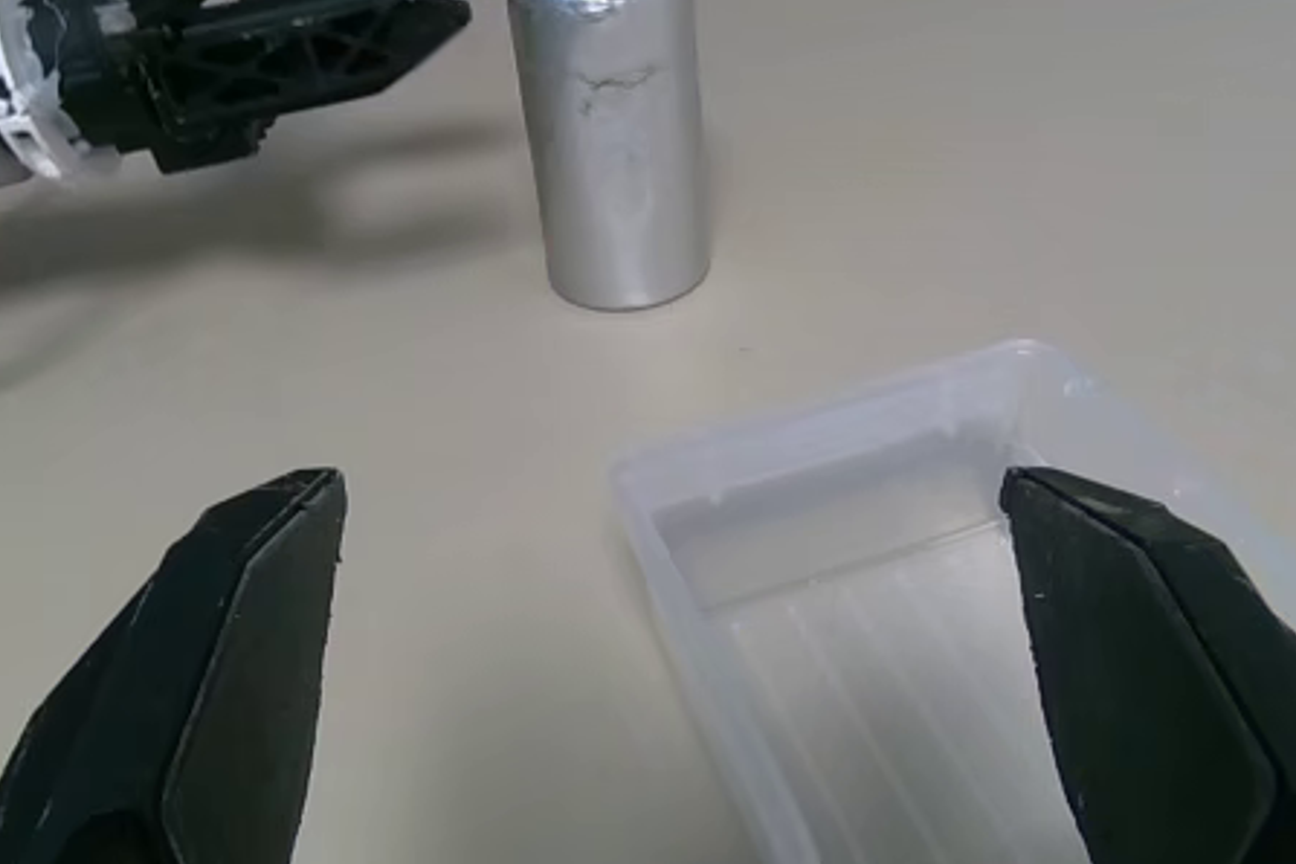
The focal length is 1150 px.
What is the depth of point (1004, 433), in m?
0.265
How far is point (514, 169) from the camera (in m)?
0.451
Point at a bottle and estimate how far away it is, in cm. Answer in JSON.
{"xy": [613, 108], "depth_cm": 31.5}
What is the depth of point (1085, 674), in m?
0.106
